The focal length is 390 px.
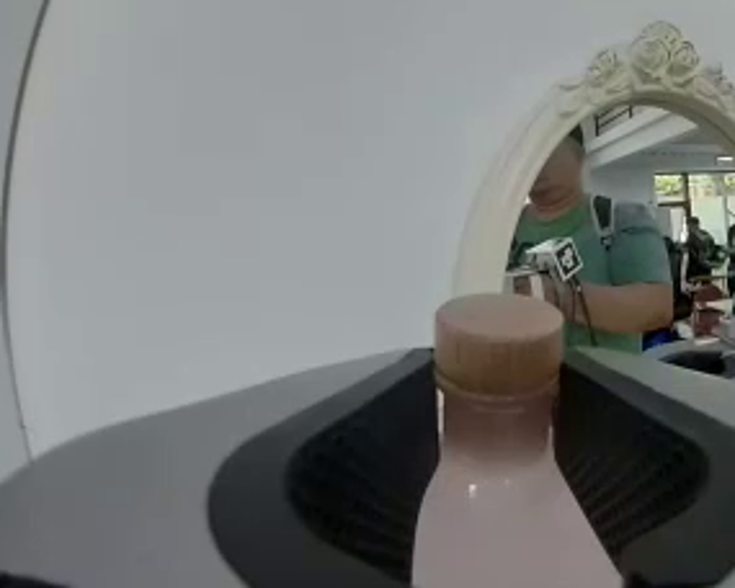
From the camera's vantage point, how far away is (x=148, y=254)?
0.520 metres

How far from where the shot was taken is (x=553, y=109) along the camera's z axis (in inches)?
14.25

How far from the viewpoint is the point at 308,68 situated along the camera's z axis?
0.441 m

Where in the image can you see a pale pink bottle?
[509, 542]

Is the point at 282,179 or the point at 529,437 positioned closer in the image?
the point at 529,437

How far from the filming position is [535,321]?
0.101m

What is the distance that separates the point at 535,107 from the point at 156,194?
490 mm

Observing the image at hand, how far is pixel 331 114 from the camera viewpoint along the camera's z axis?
0.444m

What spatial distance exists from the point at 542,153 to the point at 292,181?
0.968 feet

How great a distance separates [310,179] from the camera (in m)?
0.462

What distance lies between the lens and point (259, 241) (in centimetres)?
48.7

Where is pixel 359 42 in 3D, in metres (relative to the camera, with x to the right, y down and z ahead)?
(-0.027, -0.301, 0.422)

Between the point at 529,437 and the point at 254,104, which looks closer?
the point at 529,437

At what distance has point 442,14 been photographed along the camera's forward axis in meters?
0.392

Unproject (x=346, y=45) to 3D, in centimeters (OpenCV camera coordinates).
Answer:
(-4.3, -29.7, 42.6)

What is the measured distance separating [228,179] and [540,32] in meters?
0.434

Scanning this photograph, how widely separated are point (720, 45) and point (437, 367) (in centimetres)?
62.3
